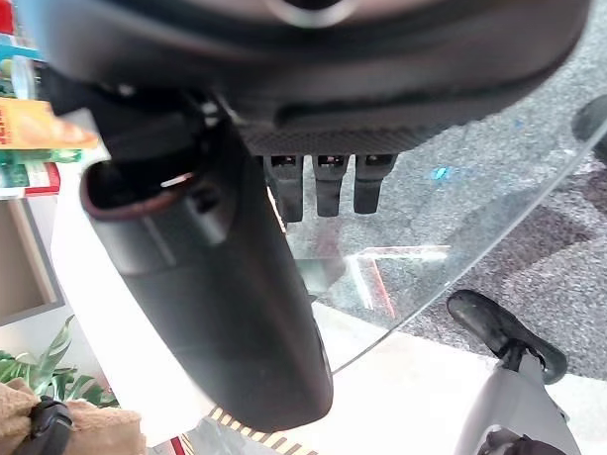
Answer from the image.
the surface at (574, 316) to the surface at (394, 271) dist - 30.2 cm
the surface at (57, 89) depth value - 5.4 cm
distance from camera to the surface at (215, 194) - 6.4 cm
